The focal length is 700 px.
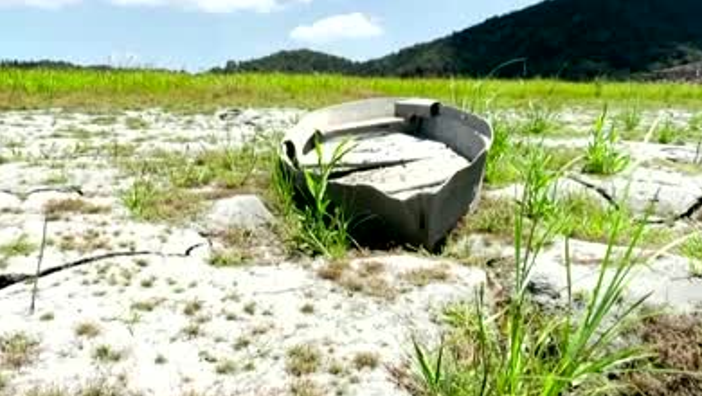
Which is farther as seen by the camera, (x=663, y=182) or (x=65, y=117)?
(x=65, y=117)

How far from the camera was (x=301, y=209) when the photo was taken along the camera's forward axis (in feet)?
14.4

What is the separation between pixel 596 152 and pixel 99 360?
419 cm

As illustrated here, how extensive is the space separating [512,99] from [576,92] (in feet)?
12.5

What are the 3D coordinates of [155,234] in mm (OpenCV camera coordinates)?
(-1110, 210, 3950)

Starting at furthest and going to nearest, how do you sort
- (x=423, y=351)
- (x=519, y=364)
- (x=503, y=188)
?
1. (x=503, y=188)
2. (x=423, y=351)
3. (x=519, y=364)

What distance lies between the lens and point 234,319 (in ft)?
9.70

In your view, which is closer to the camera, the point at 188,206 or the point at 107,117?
the point at 188,206

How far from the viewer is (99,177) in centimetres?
535

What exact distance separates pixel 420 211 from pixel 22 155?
13.3ft

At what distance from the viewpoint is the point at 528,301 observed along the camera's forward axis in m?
3.04

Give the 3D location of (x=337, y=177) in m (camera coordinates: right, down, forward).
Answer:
(-0.09, -0.14, 4.78)

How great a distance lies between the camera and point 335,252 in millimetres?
3687

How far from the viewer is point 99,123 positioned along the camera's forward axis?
27.9 ft

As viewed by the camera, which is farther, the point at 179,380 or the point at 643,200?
the point at 643,200

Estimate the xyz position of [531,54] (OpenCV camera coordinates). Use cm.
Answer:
(1999, -1582, 7773)

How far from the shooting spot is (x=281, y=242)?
398cm

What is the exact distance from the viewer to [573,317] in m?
2.90

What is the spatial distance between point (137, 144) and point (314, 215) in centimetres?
359

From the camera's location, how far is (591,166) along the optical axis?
5647 millimetres

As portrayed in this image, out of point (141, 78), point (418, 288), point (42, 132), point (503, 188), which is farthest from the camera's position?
point (141, 78)

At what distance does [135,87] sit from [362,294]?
10587mm

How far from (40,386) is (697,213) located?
4.04m
